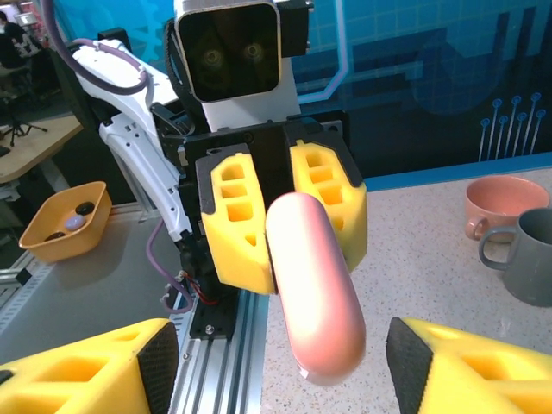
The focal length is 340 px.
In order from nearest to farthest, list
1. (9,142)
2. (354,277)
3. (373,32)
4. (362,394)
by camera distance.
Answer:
(362,394)
(354,277)
(373,32)
(9,142)

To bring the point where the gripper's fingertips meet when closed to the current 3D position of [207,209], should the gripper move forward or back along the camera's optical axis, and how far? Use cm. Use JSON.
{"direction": "forward", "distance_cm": 4.3}

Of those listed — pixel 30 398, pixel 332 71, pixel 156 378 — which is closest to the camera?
pixel 30 398

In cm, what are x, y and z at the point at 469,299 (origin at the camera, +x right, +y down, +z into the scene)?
(28.2, 13.1, 49.0)

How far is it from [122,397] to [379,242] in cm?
60.0

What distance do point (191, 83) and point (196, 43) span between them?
0.019m

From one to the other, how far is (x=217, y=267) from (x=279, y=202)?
0.150 feet

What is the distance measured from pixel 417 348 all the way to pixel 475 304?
49.3cm

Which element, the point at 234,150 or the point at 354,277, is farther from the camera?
the point at 354,277

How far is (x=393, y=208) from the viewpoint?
0.695 metres

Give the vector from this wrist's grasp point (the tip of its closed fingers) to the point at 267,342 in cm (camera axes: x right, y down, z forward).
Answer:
(-1.5, 16.2, 40.6)

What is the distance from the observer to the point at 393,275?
1.818 feet

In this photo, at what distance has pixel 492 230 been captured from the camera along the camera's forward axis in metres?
0.461

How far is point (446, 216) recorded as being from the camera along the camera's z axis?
64.2 centimetres

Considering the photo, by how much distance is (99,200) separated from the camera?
0.830 m

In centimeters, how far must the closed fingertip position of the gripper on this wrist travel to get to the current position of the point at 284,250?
2.5

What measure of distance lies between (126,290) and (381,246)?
493 mm

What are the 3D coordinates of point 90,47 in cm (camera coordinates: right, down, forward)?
(-22.2, -19.5, 39.9)

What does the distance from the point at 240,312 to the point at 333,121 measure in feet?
1.434

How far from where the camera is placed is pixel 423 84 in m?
0.690

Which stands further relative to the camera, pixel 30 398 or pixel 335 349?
pixel 335 349

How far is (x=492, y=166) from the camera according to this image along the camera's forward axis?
0.762 meters

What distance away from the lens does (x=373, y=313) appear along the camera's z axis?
0.504 m

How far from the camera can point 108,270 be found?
0.713m

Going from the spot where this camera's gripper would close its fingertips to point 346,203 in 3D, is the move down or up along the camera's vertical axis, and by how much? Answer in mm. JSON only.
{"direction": "up", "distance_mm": 38}

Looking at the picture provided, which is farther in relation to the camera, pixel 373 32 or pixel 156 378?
pixel 373 32

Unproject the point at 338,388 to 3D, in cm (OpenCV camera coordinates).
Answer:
(7.8, 22.6, 42.6)
